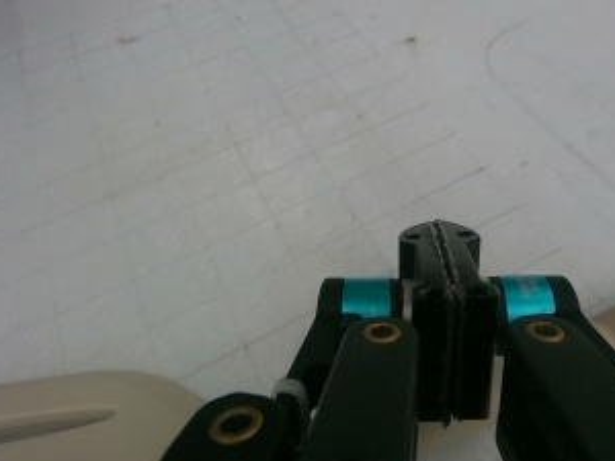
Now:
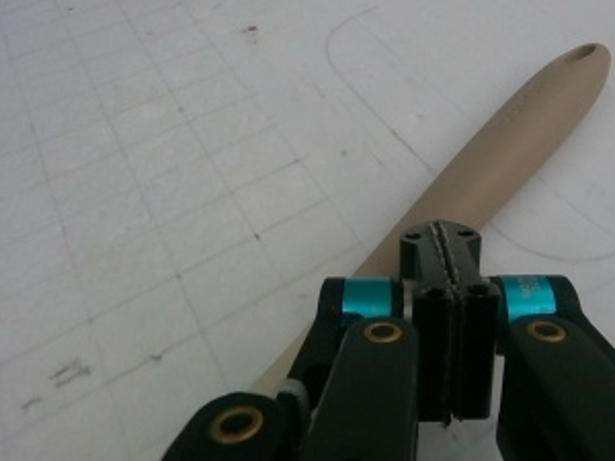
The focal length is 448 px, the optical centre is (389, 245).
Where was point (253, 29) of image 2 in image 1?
[412, 40]
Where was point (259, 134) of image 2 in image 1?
[439, 142]
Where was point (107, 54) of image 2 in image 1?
[280, 61]
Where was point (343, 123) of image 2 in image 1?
[517, 135]
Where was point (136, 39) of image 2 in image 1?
[304, 48]
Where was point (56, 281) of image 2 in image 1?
[281, 271]
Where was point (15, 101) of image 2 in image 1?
[207, 104]
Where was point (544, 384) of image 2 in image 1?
on the gripper
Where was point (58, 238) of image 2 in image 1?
[274, 232]
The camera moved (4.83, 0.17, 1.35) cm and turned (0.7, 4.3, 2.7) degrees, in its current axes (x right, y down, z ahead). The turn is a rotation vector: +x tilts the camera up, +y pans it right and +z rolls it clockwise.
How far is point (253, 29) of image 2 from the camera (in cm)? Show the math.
Same point in image 1: (412, 40)
Lens distortion: small
Corrected for the turn = (412, 40) rotated by (-0.7, -4.3, -2.7) degrees = (369, 47)
Parallax in x = 369 - 253 = 116 px
Pixels from centre = 369 - 389 = -20 px
Depth = (focal length * move right - pixels from centre * move ahead) / parallax = (448 * 4.83 - (-20) * 1.35) / 116 = (2163.84 - (-27)) / 116 = 2190.84 / 116 = 18.9 cm
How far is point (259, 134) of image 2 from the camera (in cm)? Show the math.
Same point in image 1: (439, 142)
Lens distortion: small
Corrected for the turn = (439, 142) rotated by (-0.7, -4.3, -2.7) degrees = (400, 147)
Parallax in x = 400 - 259 = 141 px
Pixels from centre = 400 - 389 = 11 px
Depth = (focal length * move right - pixels from centre * move ahead) / parallax = (448 * 4.83 - 11 * 1.35) / 141 = (2163.84 - 14.85) / 141 = 2148.99 / 141 = 15.2 cm
